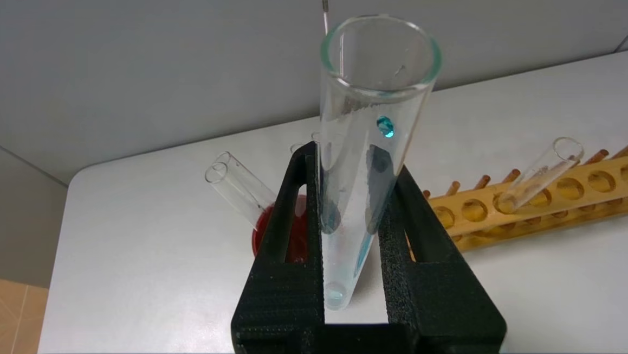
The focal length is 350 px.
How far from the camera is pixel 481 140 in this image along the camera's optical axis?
0.443 m

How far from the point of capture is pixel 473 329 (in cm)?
6.6

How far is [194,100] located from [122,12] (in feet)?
0.423

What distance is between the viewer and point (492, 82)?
0.482m

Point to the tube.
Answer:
(367, 153)

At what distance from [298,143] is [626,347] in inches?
15.59

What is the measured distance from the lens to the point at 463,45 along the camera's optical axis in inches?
17.00

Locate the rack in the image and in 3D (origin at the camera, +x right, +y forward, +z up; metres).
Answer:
(567,191), at (0.233, 0.318, -0.014)

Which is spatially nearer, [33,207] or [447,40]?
[447,40]

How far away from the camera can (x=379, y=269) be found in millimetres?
385

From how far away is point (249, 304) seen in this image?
0.073 meters

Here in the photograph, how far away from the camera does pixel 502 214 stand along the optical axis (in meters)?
0.310

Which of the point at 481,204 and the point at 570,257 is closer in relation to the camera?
the point at 481,204

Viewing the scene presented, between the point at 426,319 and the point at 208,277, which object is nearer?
the point at 426,319

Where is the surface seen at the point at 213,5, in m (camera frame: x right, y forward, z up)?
(-0.095, 0.327, 0.163)

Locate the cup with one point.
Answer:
(258,234)

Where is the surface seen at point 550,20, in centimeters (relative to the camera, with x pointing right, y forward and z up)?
(29.4, 42.3, 19.3)

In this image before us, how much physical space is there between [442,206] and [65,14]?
14.92 inches

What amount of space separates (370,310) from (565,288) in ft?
0.654

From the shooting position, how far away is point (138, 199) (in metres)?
0.457
